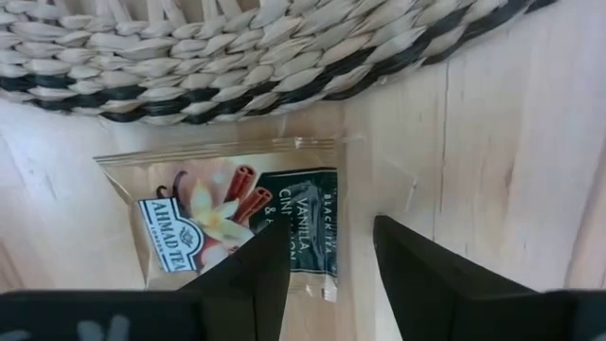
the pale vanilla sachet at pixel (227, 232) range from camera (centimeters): 10
